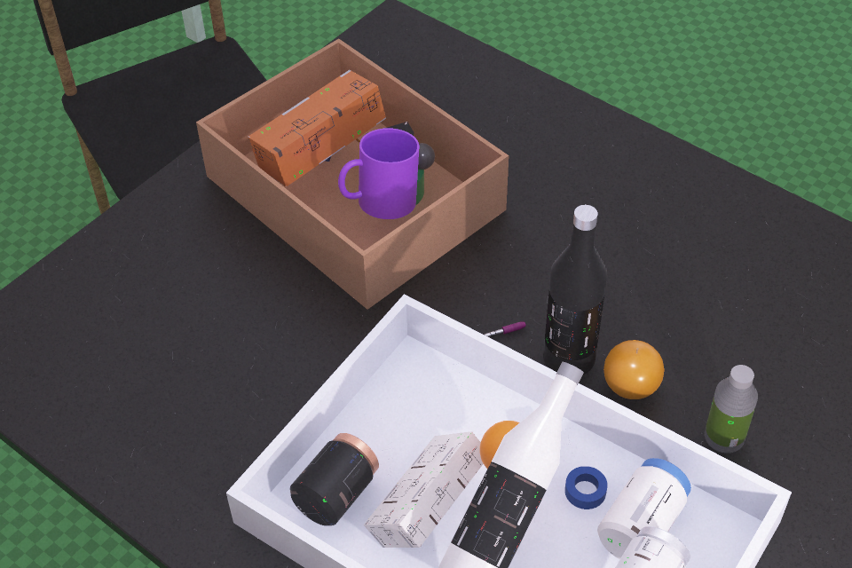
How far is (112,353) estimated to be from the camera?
6.201 feet

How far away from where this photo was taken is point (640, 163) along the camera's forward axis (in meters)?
2.137

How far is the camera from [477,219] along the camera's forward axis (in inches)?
79.60

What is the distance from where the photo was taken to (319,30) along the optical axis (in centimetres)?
385.3

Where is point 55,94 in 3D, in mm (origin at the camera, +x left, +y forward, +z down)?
(1061, 3678, -542)

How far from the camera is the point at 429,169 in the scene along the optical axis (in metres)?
2.131

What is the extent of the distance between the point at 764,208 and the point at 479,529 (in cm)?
82.6

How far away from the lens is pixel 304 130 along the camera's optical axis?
1.985 meters

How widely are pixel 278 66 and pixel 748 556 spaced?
2519 millimetres

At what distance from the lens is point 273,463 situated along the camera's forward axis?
5.570 feet

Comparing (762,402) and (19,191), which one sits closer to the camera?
(762,402)

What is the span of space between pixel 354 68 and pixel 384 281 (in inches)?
17.31

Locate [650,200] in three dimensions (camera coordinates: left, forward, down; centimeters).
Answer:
(-36.3, 208.2, -13.6)

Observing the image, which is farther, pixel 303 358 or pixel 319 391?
pixel 303 358

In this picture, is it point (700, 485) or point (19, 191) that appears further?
point (19, 191)

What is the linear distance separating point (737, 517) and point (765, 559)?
0.065 m

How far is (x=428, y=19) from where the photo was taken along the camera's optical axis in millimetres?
2396

